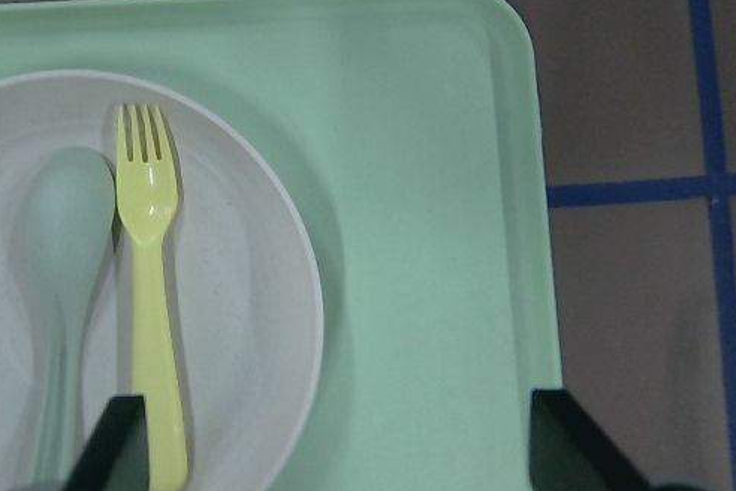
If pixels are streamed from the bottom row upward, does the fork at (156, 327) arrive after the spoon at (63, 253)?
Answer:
no
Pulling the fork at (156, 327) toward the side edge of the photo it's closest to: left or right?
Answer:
left
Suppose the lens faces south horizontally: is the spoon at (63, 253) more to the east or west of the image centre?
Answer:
east
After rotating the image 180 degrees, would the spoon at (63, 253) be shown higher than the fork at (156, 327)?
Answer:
no
